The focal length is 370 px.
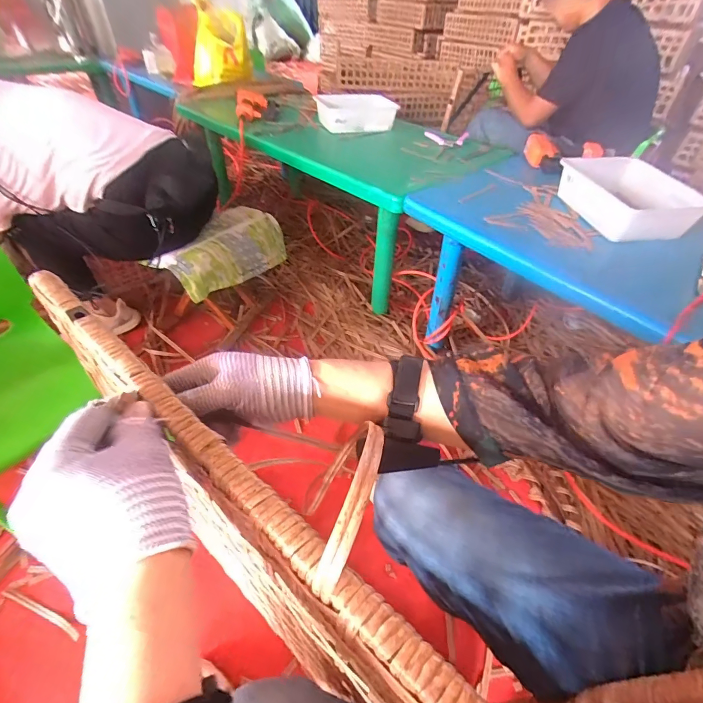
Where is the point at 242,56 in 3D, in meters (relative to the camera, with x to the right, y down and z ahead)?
(-0.458, -1.244, 1.560)

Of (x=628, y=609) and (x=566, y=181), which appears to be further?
(x=566, y=181)

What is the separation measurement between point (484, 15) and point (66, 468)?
287.9cm

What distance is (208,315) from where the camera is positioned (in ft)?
4.497

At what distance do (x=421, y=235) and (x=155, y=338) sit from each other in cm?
116.3

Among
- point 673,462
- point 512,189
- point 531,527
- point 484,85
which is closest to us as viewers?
point 673,462

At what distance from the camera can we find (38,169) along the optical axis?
0.850 m

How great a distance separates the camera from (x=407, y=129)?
1.301m

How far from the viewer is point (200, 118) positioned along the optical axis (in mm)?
1410

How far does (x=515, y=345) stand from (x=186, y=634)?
1.279 meters

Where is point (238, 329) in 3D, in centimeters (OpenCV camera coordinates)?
(-38.4, -7.4, 125.4)

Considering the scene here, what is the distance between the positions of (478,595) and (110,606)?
12.72 inches

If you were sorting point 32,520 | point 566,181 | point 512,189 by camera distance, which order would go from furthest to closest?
point 512,189 → point 566,181 → point 32,520

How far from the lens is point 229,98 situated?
1.486 m

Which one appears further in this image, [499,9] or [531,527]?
[499,9]

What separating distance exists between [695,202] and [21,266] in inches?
64.66

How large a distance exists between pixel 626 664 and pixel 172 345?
48.90 inches

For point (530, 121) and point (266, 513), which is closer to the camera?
point (266, 513)

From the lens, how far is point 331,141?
123.6cm

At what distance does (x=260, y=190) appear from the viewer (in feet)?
6.892

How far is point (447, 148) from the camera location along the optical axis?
1.171 metres

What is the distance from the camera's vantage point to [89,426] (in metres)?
0.234

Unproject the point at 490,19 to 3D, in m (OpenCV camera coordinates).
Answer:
(0.779, -1.859, 2.069)
